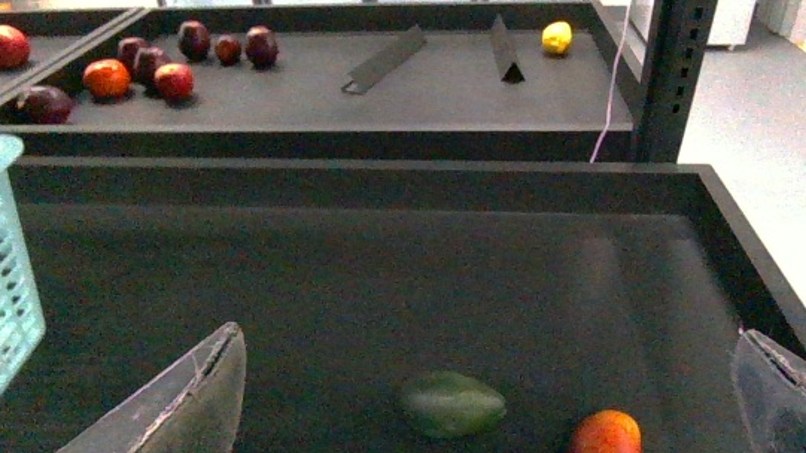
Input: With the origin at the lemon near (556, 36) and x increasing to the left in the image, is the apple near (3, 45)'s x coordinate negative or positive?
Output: Positive.
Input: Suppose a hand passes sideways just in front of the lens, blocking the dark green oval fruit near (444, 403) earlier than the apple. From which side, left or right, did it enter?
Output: Right.
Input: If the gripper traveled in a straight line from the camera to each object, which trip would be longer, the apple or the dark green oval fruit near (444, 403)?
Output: The apple.
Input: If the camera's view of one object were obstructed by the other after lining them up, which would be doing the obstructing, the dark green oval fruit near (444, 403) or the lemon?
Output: The dark green oval fruit.
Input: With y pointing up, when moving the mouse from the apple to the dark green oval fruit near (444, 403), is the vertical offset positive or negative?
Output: Negative.
